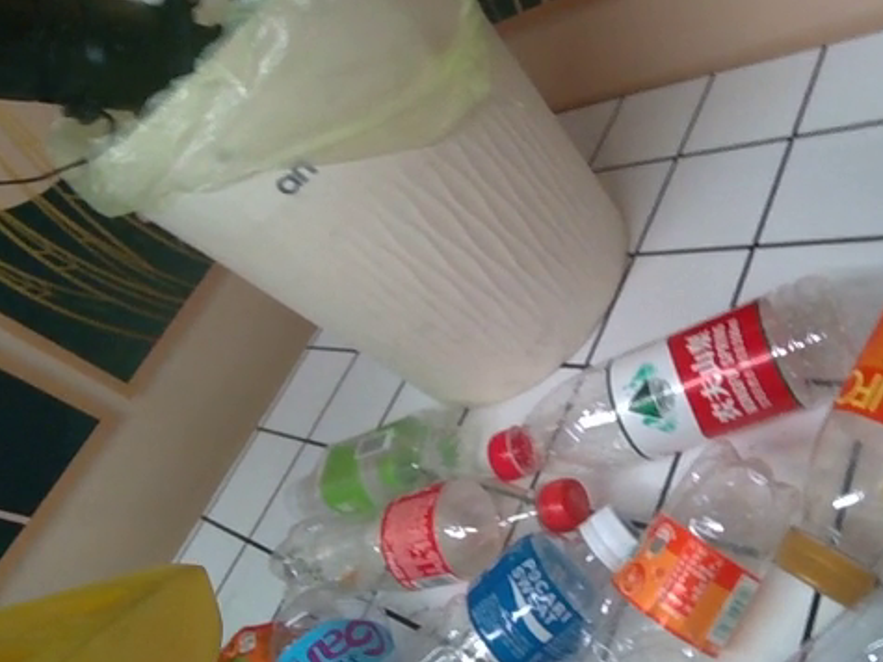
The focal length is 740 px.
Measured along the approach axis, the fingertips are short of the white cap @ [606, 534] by 219 millimeters.
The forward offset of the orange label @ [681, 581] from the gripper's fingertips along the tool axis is 172 millimeters.
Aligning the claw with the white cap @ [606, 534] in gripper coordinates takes 26 millimeters right and 188 millimeters down.
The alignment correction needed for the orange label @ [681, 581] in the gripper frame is 56 millimeters right and 173 millimeters down.
